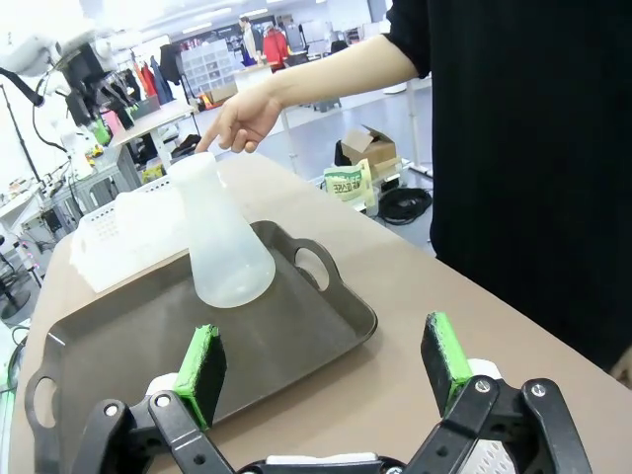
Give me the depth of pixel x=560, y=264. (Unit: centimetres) 31.3 centimetres.
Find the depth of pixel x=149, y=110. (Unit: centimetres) Its depth is about 254.6 centimetres.
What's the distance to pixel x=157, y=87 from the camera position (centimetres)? It's 315.6 centimetres away.
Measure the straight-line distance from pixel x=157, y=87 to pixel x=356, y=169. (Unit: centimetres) They're about 246.9 centimetres apart.
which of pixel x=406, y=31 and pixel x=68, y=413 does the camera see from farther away Pixel x=406, y=31 is further away.
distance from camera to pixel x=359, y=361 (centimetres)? Roughly 31.3 centimetres from the viewpoint.
